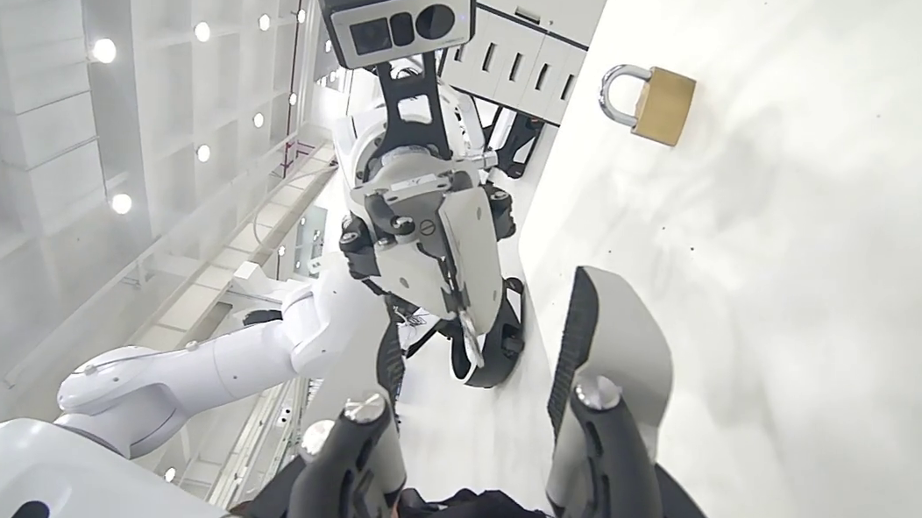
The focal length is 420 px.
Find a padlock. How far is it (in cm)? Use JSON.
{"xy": [662, 105], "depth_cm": 27.9}
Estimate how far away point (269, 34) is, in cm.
498.9
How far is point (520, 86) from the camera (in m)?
1.937
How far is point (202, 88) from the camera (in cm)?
426.3
